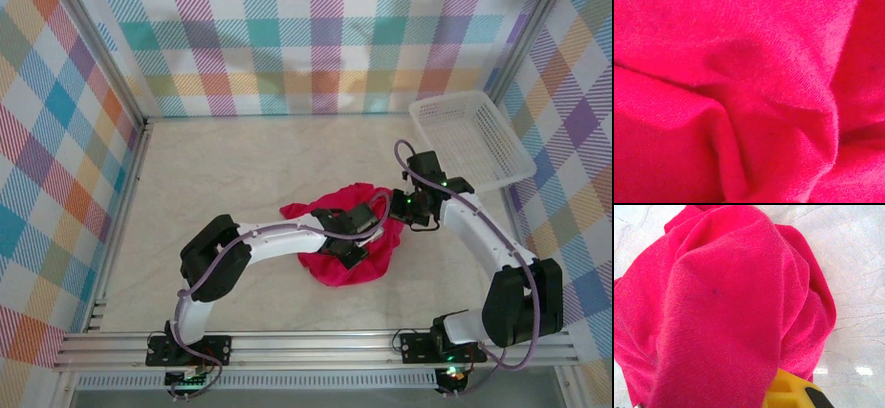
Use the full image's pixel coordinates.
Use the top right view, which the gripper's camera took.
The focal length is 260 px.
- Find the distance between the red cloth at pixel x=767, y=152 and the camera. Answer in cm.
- 8.2 cm
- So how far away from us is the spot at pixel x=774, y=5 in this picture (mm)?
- 82 mm
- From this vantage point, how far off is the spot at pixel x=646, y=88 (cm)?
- 8.7 cm
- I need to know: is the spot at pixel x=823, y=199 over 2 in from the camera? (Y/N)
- Y
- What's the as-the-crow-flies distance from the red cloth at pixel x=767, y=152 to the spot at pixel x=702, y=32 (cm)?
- 4.2 cm
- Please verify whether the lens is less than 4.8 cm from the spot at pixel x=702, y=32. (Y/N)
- N
